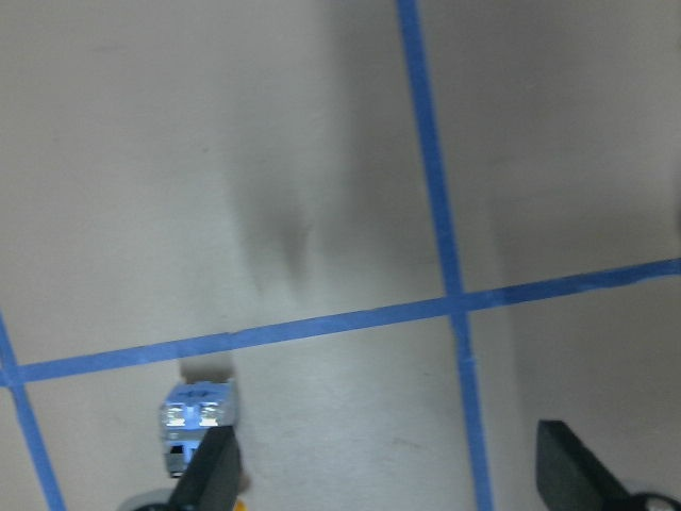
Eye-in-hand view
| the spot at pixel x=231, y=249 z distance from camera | 25.3cm |
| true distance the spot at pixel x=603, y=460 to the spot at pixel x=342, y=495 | 14.9cm |
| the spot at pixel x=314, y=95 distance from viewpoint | 23.9cm |
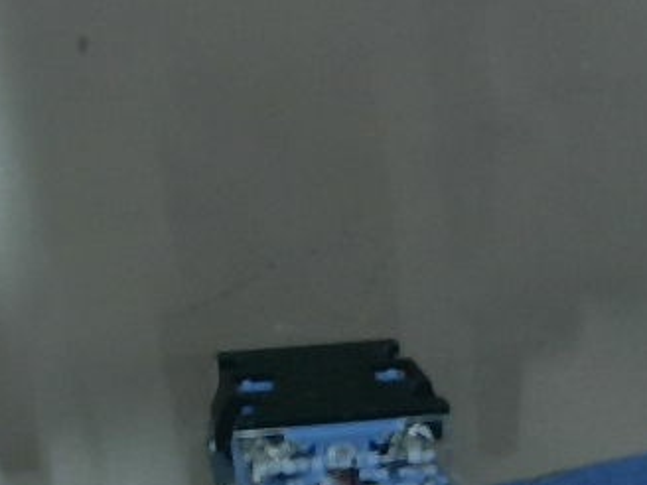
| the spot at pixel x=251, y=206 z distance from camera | 15.4cm |
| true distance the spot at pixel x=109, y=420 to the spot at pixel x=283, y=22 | 7.5cm |
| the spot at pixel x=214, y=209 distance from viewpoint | 15.3cm |
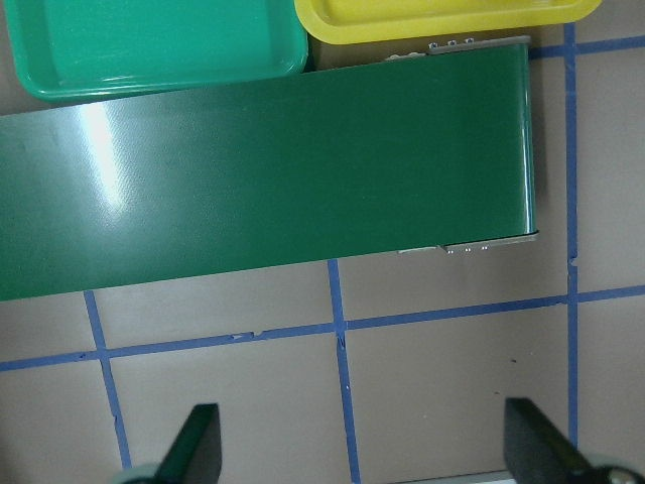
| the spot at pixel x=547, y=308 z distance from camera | 47.6cm |
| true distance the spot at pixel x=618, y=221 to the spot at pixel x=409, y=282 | 21.2cm |
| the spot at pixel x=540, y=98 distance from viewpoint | 43.3cm |
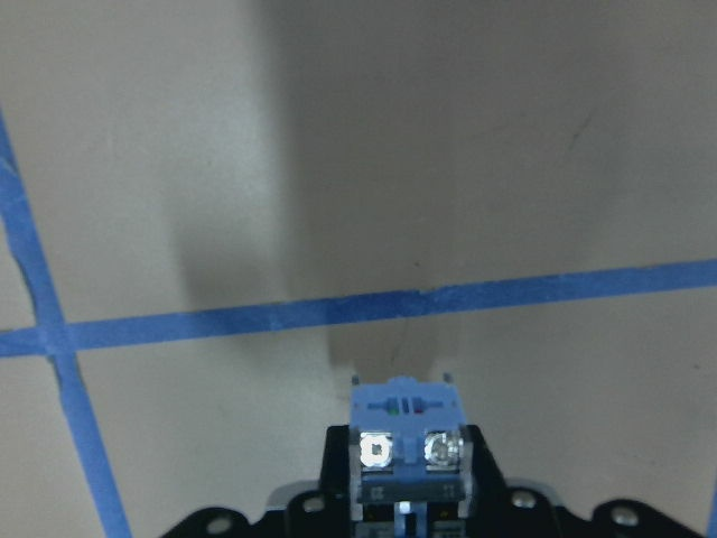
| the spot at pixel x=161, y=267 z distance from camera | 16.5cm |
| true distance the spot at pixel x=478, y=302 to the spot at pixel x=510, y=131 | 5.6cm |
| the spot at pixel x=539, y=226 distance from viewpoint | 16.8cm |
